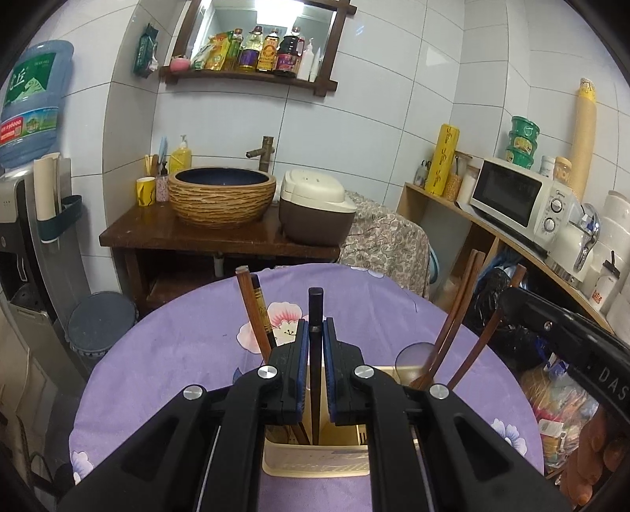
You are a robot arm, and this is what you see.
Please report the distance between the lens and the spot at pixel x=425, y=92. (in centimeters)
93.8 centimeters
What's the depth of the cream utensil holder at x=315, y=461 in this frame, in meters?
0.140 meters
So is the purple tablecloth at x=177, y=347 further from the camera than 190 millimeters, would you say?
Yes
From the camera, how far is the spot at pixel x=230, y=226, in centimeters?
70.2 centimeters
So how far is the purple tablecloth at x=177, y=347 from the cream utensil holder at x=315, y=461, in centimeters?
27.2 centimeters
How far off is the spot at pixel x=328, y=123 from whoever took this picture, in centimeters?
96.1 centimeters
